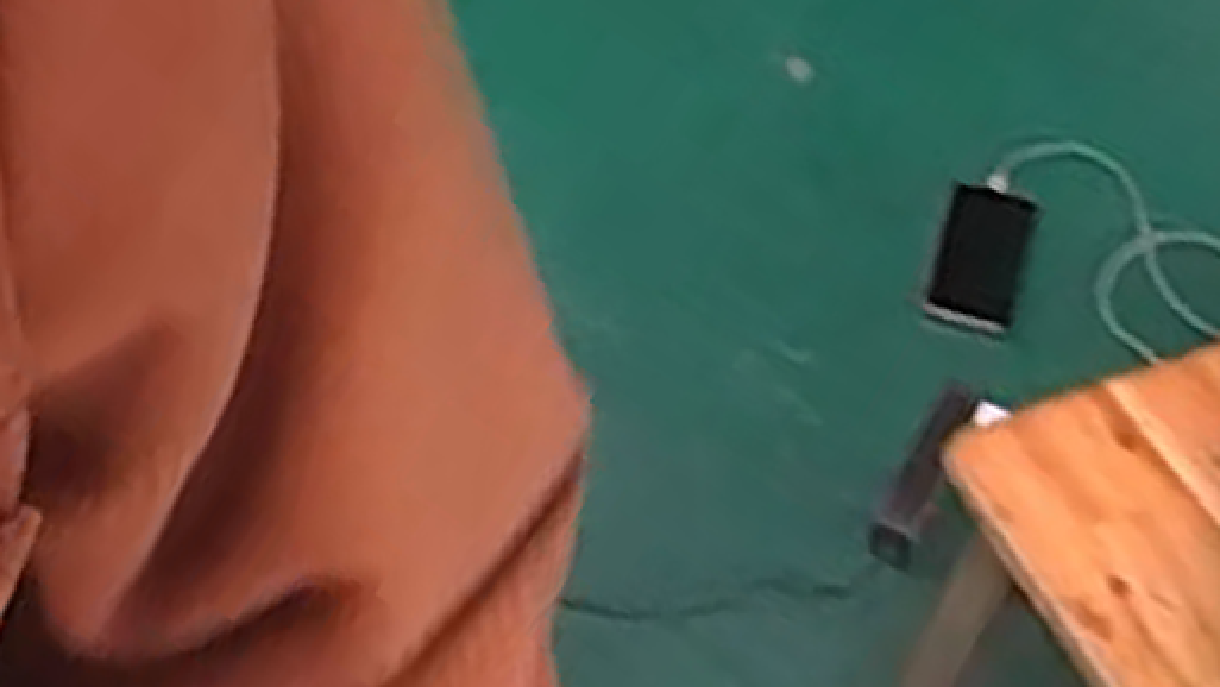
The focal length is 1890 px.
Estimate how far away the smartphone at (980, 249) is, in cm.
170.1
